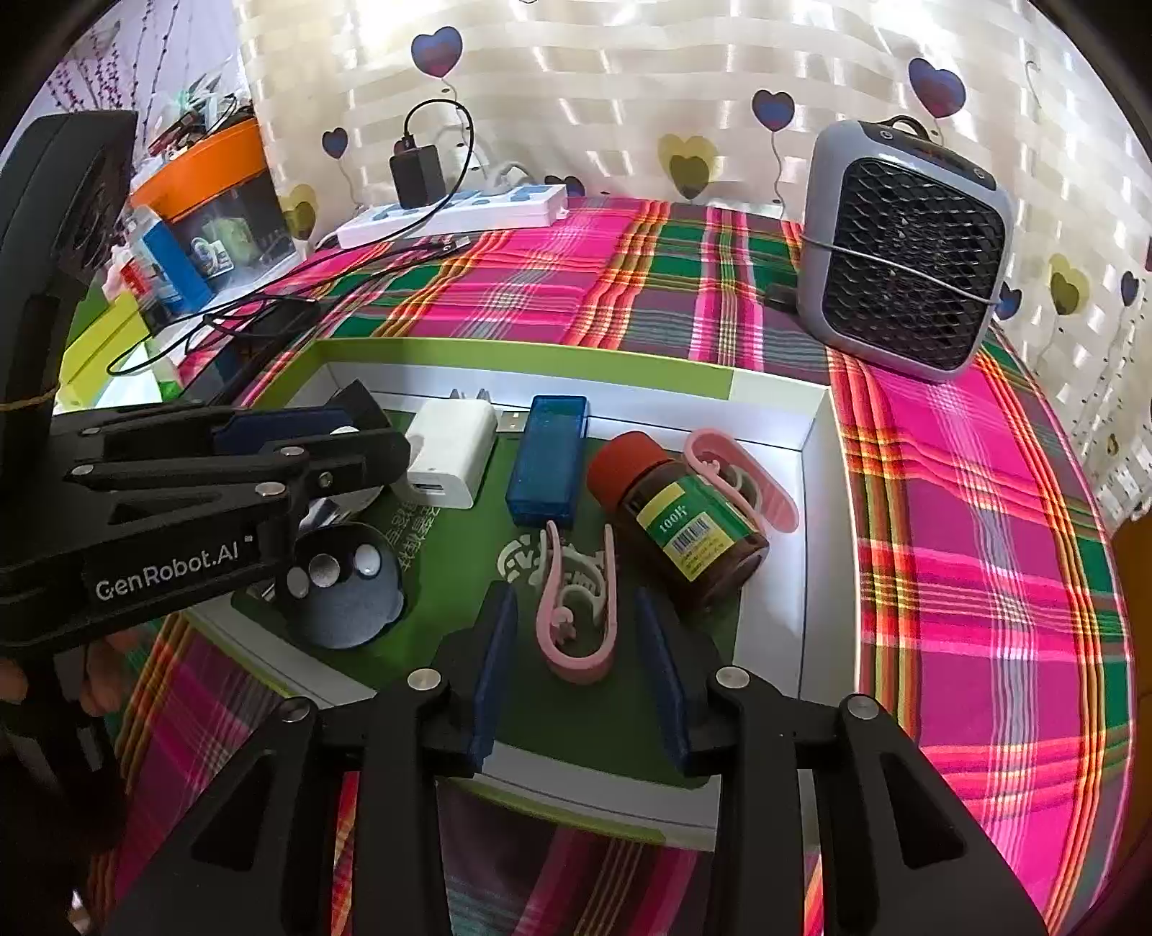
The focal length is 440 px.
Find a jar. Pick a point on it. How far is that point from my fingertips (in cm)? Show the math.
Where the fingertips would meet: at (576, 604), depth ≈ 12.9 cm
Jar: at (674, 521), depth ≈ 11.5 cm
Ahead = object depth − fingertip depth = 11.5 − 12.9 = -1.4 cm
Right of the fingertips ≈ 2.6 cm
Down from the fingertips ≈ -2.6 cm
Distance = √(ahead² + right² + down²) = √((-1.4)² + 2.6² + (-2.6)²) = 3.9 cm
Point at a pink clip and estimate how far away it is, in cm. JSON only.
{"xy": [710, 450], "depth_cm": 14.9}
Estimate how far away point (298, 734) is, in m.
0.056
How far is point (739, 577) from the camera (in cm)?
11.5
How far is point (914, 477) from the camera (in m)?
0.150
